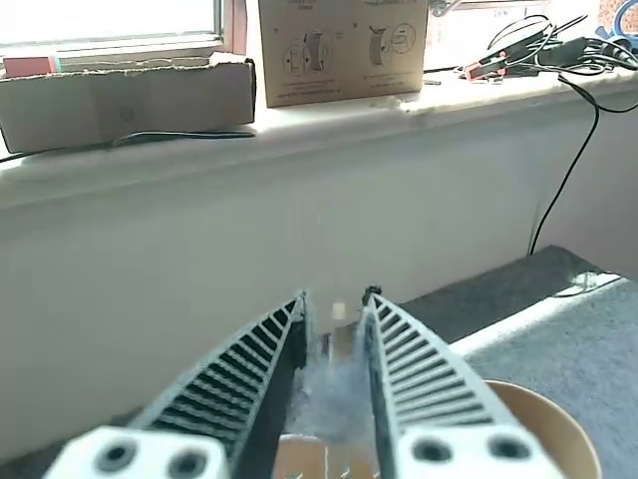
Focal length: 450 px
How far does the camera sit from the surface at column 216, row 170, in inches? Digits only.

16

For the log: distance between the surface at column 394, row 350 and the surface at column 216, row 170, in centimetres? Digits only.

33

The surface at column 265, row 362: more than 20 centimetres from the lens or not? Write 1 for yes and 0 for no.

0

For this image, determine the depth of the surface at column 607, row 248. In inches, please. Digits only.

31

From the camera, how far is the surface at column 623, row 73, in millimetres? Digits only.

595

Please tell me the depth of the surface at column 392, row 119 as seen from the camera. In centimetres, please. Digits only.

44

